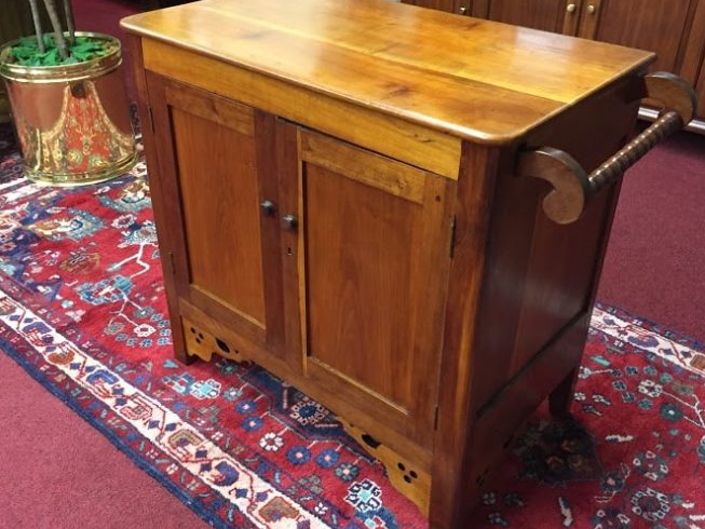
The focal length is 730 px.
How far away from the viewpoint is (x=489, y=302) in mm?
1066

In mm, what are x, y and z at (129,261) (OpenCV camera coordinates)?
(-669, -8, 2174)

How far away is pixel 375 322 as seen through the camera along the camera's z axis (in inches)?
48.2

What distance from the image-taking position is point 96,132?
8.41ft

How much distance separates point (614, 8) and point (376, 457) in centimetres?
210

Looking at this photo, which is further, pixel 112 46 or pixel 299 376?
pixel 112 46

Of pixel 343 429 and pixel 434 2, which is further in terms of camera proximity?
pixel 434 2

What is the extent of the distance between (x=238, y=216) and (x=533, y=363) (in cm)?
61

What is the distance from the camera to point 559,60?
3.82ft

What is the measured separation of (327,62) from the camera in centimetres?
116

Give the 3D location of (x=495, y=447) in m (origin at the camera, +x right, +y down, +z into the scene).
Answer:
(0.26, 0.33, 1.31)

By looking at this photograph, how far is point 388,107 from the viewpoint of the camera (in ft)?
3.29

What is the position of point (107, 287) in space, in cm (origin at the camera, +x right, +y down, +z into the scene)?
(-69, 7, 205)

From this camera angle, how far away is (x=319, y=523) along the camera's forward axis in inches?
54.1

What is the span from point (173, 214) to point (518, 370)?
0.76m

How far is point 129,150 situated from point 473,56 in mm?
1840

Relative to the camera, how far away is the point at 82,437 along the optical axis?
1.56 meters

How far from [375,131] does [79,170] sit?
6.12 ft

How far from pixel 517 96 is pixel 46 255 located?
5.44 ft

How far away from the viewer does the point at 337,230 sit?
1189 millimetres

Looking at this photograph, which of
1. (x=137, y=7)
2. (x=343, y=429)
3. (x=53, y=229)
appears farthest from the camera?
(x=137, y=7)

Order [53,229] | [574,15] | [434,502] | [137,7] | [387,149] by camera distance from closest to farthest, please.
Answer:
[387,149]
[434,502]
[53,229]
[574,15]
[137,7]

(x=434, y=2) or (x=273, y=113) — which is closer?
(x=273, y=113)
